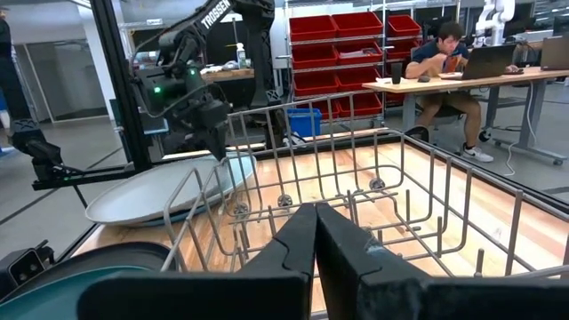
**Do I correct left or right to get aligned with the teal plate near (46, 303)? Return JSON.**
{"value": "left"}

**how far till the fingertips are even with the teal plate near (46, 303)
Give it in centimetres. Return JSON.**
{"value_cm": 11.9}

**up or down in the picture so the gripper points at the teal plate near (46, 303)
Return JSON.**
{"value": "down"}

